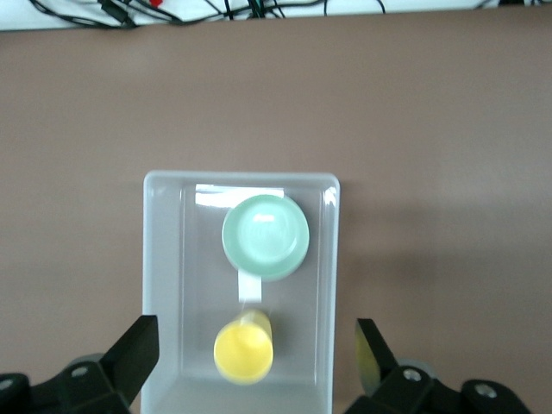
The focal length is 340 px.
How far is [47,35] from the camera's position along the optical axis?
53.1cm

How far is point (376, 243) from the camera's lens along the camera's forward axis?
49.6cm

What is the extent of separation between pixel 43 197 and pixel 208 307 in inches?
12.56

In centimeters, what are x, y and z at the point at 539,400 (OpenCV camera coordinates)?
(37.7, 27.4, 48.2)

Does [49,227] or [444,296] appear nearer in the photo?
[444,296]

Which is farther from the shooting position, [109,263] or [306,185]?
[109,263]

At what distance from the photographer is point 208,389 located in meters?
0.488

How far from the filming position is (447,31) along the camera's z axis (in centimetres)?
48.6

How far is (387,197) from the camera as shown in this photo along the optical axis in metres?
0.494

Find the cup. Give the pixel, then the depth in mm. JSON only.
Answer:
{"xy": [244, 354], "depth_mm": 443}

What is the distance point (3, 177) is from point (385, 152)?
23.94 inches

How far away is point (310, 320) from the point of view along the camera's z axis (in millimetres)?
506

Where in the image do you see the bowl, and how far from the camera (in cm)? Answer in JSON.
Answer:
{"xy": [265, 237], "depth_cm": 50.9}

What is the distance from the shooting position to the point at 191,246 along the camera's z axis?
518 mm

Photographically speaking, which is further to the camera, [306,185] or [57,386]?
[306,185]

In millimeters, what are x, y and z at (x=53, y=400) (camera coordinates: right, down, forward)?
(-66, 55, 97)

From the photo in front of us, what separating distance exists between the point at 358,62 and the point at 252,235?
0.303m

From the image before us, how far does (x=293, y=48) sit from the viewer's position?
0.502 m

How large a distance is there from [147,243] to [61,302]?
0.771 ft
